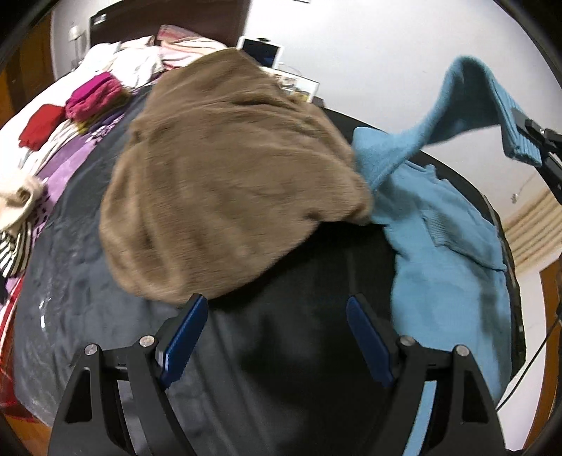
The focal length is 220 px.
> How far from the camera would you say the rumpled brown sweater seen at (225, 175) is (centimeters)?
Around 16cm.
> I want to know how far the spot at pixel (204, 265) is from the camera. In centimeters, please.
Approximately 14cm.
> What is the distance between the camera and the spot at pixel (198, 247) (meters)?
The camera is 0.14m from the spot at pixel (198, 247).
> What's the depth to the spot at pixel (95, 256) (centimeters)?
Approximately 17cm.
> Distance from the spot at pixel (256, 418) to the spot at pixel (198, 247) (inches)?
6in
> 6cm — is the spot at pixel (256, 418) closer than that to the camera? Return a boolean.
False
